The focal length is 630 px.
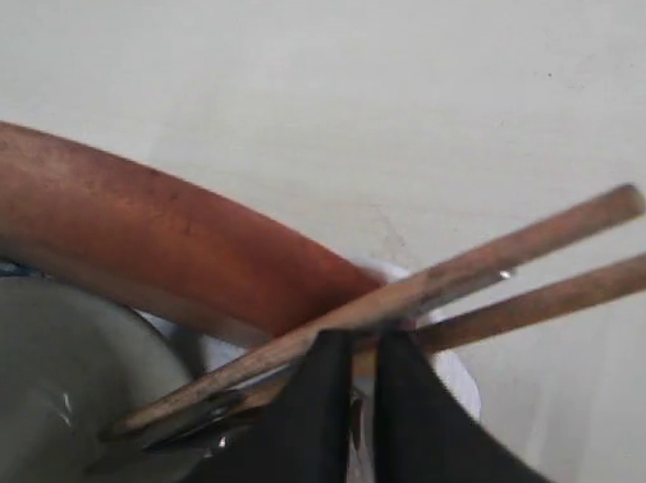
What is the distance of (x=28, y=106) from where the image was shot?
0.378 m

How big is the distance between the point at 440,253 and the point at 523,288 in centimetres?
3.3

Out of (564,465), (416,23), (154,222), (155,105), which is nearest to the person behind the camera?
(154,222)

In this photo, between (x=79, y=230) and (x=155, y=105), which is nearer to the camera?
(x=79, y=230)

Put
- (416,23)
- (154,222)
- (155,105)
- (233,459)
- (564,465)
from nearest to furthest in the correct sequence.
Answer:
(233,459), (154,222), (564,465), (416,23), (155,105)

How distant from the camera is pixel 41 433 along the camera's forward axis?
217mm

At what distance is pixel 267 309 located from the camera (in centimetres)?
12.9

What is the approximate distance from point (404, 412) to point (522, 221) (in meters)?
0.160

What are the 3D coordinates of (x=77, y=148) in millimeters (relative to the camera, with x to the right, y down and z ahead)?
(-47, -18, 122)

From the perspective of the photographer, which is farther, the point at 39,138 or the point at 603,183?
the point at 603,183

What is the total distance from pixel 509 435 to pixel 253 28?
0.229 m

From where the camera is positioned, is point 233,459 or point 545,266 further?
point 545,266

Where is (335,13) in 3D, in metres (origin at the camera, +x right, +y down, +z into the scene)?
(0.006, -0.111, 0.304)

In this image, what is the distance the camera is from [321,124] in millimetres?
284

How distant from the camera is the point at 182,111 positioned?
32.4 centimetres

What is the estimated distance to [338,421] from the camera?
0.302 ft

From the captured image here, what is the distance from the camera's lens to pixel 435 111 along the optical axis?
0.262m

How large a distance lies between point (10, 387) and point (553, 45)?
23.5cm

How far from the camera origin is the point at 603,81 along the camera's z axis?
23.6 centimetres

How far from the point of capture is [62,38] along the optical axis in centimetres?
38.9

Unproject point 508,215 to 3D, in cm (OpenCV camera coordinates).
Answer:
(7.0, -1.0, 23.4)

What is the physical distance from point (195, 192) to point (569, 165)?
16.0 centimetres

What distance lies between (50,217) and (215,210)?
0.031 m
